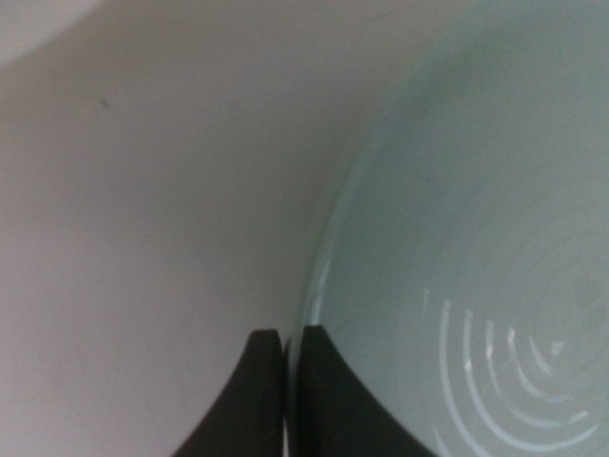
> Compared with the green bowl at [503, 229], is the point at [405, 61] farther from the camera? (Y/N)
Y
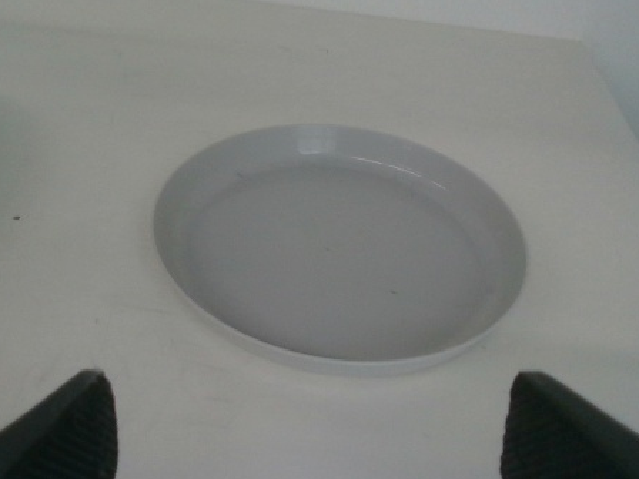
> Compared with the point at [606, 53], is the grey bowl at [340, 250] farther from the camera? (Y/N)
N
